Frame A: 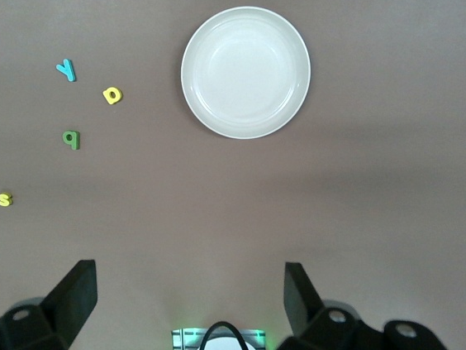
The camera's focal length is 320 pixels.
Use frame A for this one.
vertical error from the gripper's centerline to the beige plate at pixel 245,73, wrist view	5.7 inches up
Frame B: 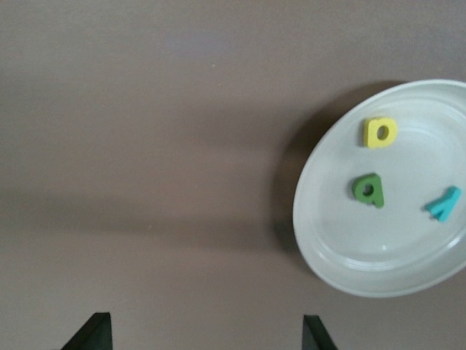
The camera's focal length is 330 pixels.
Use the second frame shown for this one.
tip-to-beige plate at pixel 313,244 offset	3.5 inches to the right; 0.2 inches up; 5.3 inches forward
